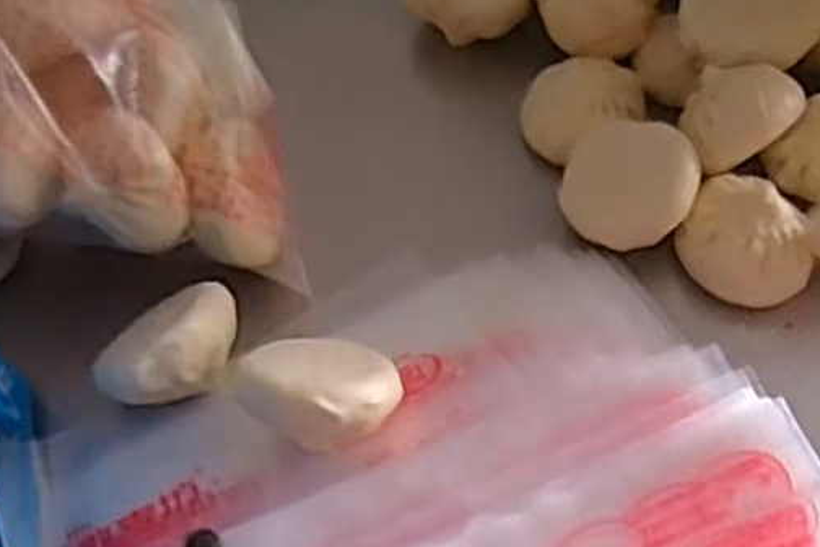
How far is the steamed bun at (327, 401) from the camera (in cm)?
50.8
